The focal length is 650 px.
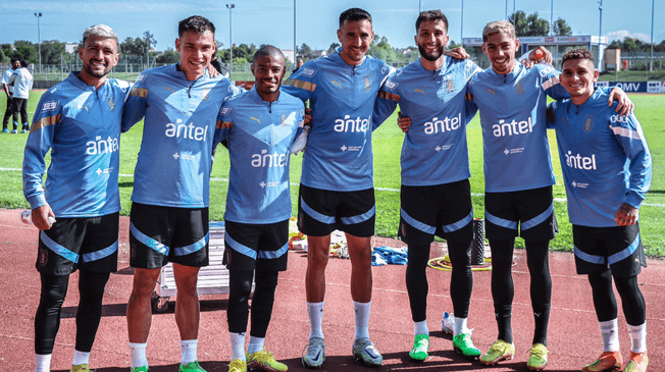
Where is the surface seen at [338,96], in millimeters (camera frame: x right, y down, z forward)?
(41, -659, 4793)

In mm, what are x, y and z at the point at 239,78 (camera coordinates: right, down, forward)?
(-6944, -7969, 48562)

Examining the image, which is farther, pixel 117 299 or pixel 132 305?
pixel 117 299

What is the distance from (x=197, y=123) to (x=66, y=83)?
2.76ft

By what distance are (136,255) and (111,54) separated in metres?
1.30

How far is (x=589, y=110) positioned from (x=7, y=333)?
4.66m

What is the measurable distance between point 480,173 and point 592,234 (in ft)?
31.5

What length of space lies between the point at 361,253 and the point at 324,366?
87 cm

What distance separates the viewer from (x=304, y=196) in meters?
4.86

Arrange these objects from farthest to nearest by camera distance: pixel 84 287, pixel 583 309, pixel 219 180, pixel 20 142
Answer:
pixel 20 142, pixel 219 180, pixel 583 309, pixel 84 287

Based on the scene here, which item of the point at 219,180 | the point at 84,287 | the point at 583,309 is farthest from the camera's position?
the point at 219,180

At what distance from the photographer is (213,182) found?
12.7m

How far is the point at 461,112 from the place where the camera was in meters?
4.86

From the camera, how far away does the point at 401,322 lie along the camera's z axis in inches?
219

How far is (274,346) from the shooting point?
16.6 feet

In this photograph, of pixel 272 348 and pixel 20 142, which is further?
pixel 20 142

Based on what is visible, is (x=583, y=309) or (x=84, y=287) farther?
(x=583, y=309)

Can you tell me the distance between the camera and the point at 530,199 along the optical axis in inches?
184

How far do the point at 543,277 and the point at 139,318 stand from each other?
284 centimetres

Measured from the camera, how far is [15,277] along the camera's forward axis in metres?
6.64

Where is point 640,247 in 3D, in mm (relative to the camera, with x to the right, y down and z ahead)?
(2122, 422, 4504)

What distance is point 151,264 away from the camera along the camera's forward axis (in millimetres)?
4223

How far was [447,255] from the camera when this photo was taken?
24.9 feet
